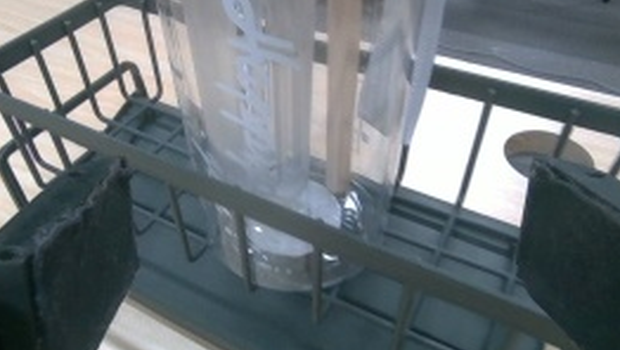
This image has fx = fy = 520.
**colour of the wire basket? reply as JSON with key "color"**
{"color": "dark grey-green"}

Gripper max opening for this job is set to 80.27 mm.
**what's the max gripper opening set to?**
80.27 mm

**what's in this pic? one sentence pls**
A clear plastic cup-like container stands in a dark wire basket, with two dark gripper fingers at the sides of the view.

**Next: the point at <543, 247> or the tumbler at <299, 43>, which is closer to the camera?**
the point at <543, 247>

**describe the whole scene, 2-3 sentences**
A dark wire basket holds a transparent container with pale lettering on its side, and a light brown stick-like item shows in or behind it. Dark, worn-looking gripper fingers come in from the left and right edges. Behind the basket there is a light wood-toned surface, a bright white area with a round brownish patch, and something dark grey at the top right.

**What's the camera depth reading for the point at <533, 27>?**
170.0 centimetres

